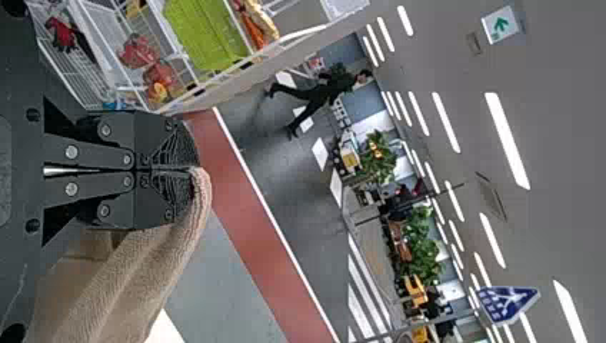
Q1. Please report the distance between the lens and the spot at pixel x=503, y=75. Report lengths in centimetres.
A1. 322.3 cm

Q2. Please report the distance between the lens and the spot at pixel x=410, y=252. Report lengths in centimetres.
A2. 972.1 cm

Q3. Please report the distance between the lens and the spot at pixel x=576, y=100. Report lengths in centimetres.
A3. 235.1 cm

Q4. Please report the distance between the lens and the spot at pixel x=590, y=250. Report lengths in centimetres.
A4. 305.0 cm

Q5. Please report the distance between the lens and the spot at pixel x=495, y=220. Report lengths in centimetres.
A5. 558.8 cm

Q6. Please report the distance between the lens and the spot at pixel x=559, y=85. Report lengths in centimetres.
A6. 245.7 cm

